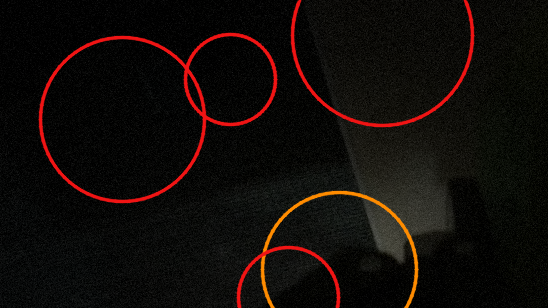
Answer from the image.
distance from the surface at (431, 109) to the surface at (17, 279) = 115 cm
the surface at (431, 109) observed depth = 22 cm
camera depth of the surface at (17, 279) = 123 cm
